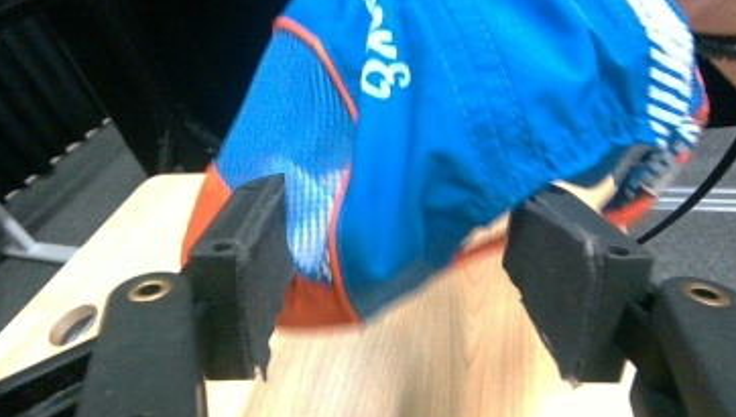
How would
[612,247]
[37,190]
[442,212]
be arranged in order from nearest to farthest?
[612,247] → [442,212] → [37,190]

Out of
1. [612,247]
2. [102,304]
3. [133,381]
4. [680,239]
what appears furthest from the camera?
[680,239]

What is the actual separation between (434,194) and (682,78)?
70mm

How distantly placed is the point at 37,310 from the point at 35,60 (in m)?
2.094

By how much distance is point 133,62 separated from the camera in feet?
4.236

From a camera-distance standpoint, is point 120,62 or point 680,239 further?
point 120,62

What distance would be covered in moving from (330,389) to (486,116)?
0.924 feet

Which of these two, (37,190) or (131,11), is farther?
(37,190)

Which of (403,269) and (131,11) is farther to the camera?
(131,11)

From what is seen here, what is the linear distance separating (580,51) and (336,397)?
295 millimetres

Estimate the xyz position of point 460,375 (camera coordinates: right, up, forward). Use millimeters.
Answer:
(67, -120, 323)

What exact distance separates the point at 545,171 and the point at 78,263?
22.53 inches

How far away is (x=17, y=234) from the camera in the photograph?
1.532 meters

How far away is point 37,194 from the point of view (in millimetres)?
1970

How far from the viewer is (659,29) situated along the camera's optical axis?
0.111 meters

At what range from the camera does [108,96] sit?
131.0 cm

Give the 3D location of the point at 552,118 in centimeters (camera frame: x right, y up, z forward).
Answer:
(4.6, 2.2, 11.0)

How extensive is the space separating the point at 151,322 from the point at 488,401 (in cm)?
29.2

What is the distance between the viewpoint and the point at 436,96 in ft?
0.371

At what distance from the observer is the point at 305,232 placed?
11.4cm

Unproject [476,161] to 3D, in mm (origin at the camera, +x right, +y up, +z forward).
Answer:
(27, 12, 111)

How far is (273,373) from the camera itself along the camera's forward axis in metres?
0.354

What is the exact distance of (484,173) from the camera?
110 millimetres
